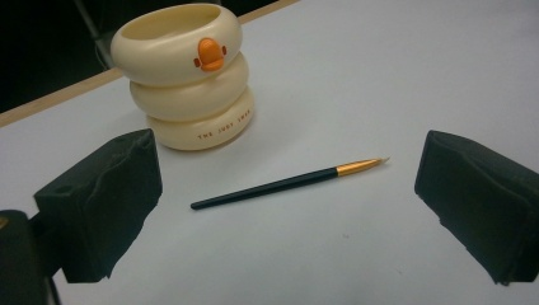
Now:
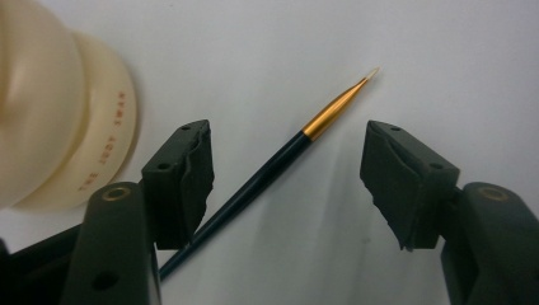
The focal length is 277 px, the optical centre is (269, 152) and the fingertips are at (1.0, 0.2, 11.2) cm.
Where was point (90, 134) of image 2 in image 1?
[222, 117]
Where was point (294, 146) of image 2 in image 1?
[325, 174]
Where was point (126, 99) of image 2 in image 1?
[248, 115]
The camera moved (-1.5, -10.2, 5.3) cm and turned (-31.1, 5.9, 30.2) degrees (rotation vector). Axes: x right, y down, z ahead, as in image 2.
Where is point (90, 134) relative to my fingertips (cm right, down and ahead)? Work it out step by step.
In image 1: (222, 117)
Lens distortion: small
Without the rotation = (222, 117) rotated by (31.1, -5.9, -30.2) degrees = (118, -12)
Shift in y = -12 − 134 = -146 px
Pixels from centre = -12 − 152 = -164 px
Depth = (focal length × move down − pixels from centre × move ahead) / shift = (277 × (-10.2) − (-164) × 5.3) / (-146) = (-2825.4 − (-869.2)) / (-146) = -1956.2 / (-146) = 13.4 cm
Right of the camera = (x − centre x) × depth / focal length = (90 − 269) × 13.4 / 277 = -8.7 cm
Down from the camera = (y − centre y) × depth / focal length = (134 − 152) × 13.4 / 277 = -0.9 cm
Offset = (right, down, depth) − fingertips = (-8.7, -0.9, 13.4) − (1.0, 0.2, 11.2) = (-9.7, -1.1, 2.2) cm
Between the fingers? no
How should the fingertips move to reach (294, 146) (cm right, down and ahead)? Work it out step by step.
In image 1: (325, 174)
Lens distortion: small
Without the rotation = (325, 174) rotated by (31.1, -5.9, -30.2) degrees = (263, -7)
Shift in y = -7 − 146 = -153 px
Pixels from centre = -7 − 152 = -159 px
Depth = (focal length × move down − pixels from centre × move ahead) / shift = (277 × (-10.2) − (-159) × 5.3) / (-153) = (-2825.4 − (-842.7)) / (-153) = -1982.7 / (-153) = 13.0 cm
Right of the camera = (x − centre x) × depth / focal length = (294 − 269) × 13.0 / 277 = 1.2 cm
Down from the camera = (y − centre y) × depth / focal length = (146 − 152) × 13.0 / 277 = -0.3 cm
Offset = (right, down, depth) − fingertips = (1.2, -0.3, 13.0) − (1.0, 0.2, 11.2) = (0.2, -0.5, 1.8) cm
Between the fingers? no
